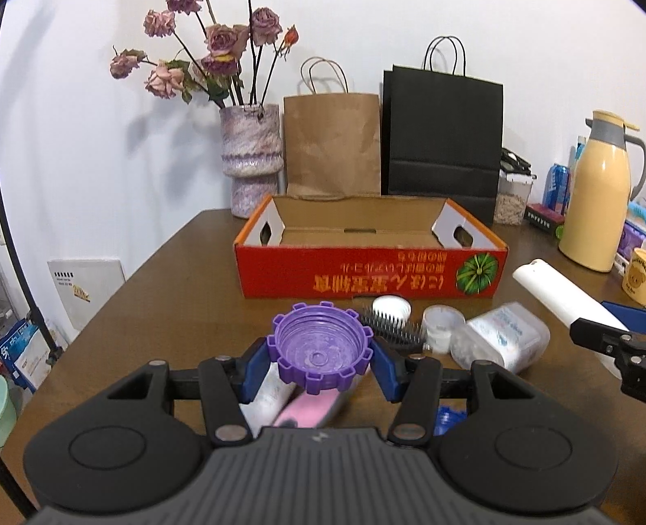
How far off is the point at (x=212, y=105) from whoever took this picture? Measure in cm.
62.2
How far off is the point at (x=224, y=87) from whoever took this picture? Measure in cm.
50.7
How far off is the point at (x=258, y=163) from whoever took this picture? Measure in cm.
56.8
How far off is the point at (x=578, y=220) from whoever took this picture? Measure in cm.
43.1
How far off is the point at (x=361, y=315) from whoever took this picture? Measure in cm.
29.5
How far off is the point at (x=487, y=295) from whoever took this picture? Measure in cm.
35.0
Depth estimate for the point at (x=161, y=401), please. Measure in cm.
7.0
